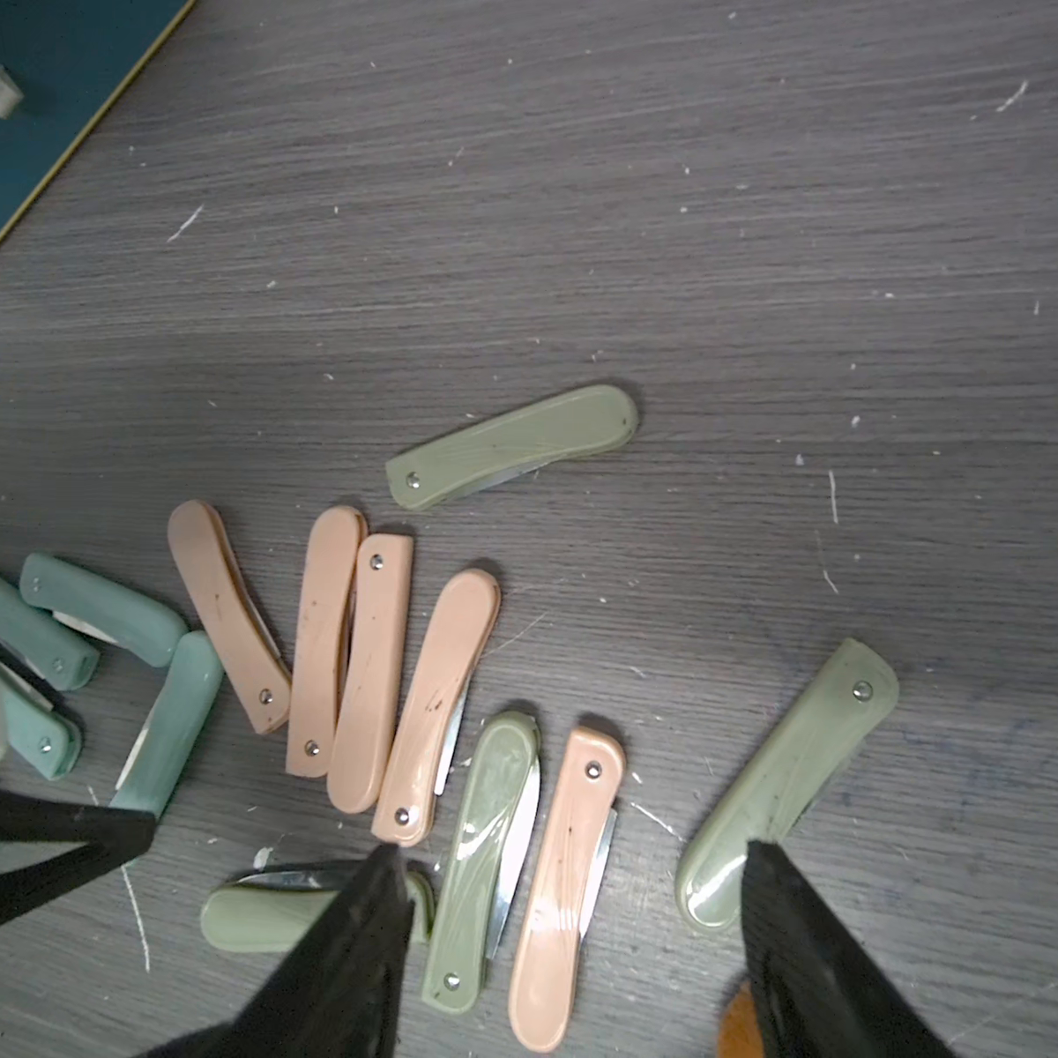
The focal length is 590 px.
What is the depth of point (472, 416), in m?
0.24
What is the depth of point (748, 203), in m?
0.21
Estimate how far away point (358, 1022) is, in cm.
6.1
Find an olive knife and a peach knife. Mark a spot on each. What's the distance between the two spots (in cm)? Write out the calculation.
Olive knife: at (488, 852), depth ≈ 21.4 cm
Peach knife: at (565, 880), depth ≈ 20.3 cm
Difference in the image plane ≈ 2.8 cm
Depth difference = 21.4 − 20.3 = 1.1 cm
Straight-line distance = √(difference in the image plane² + depth difference²) = √(2.8² + 1.1²) = 3.0 cm
